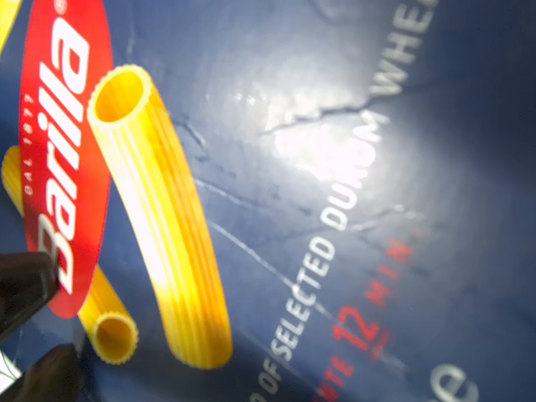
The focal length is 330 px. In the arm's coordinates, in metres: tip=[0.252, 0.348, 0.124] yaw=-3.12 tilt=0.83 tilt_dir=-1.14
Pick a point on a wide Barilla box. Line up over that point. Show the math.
Wide Barilla box: at (342, 127)
Going straight down, the gripper lands at: (231, 365)
Offset right in the picture ≈ 0.039 m
Offset up in the picture ≈ 0.043 m
Picture right, in the arm's axes = (cos(yaw), sin(yaw)) = (cos(-3.12), sin(-3.12)) = (-1.000, -0.022)
Picture up, in the arm's axes = (-sin(yaw), cos(yaw)) = (0.022, -1.000)
Move = offset right × picture right + offset up × picture up = 0.039 × (-1.000, -0.022) + 0.043 × (0.022, -1.000) = (-0.038, -0.044) m
New position = tip + move = (0.252, 0.348) + (-0.038, -0.044) = (0.214, 0.304) m
Distance to move = √((-0.038)² + (-0.044)²) = 0.058 m
Lined up before moving (within 0.02 m)? 0.058 ≥ 0.02, so no
